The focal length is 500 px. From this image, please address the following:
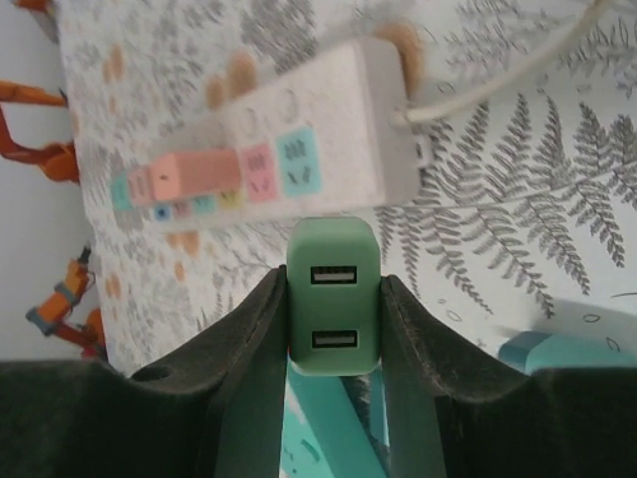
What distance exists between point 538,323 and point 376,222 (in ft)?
0.332

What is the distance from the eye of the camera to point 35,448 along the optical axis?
0.033 meters

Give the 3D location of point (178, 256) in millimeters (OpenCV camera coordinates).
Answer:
(-138, 17, 507)

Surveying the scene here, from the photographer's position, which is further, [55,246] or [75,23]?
[55,246]

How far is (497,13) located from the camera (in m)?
0.198

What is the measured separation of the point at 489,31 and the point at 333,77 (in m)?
0.074

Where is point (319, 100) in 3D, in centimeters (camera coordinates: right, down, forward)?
(0.1, -6.9, 24.8)

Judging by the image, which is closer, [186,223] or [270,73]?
[270,73]

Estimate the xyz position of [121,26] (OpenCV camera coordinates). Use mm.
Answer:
(-204, -221, 519)

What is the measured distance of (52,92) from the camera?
30.84 inches

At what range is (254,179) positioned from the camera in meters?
0.311

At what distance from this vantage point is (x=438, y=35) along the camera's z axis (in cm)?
22.2

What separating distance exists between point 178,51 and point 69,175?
1.566 feet

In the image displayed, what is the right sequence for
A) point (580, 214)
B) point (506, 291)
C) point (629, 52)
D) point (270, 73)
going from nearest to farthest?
1. point (629, 52)
2. point (580, 214)
3. point (506, 291)
4. point (270, 73)

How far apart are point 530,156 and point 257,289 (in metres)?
0.134

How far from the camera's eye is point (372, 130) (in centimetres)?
22.6

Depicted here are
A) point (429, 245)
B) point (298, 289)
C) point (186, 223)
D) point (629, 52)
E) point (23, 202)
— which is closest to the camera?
point (298, 289)

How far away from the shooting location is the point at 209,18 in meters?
0.378

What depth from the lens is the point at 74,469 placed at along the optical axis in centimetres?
3.4

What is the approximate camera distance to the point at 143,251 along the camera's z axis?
59.1 cm

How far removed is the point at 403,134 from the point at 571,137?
0.246 feet

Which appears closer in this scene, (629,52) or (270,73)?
(629,52)

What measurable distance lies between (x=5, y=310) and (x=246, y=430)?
848mm
